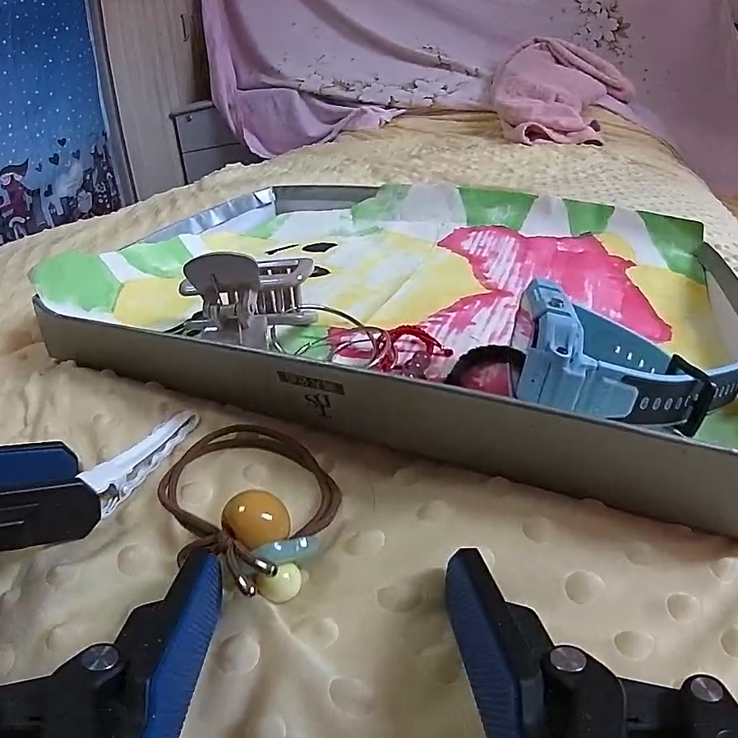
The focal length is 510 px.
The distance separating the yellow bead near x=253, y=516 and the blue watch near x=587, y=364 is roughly 4.2 in.
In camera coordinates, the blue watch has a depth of 5.5 in.
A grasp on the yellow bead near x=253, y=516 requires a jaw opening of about 0.7 in.
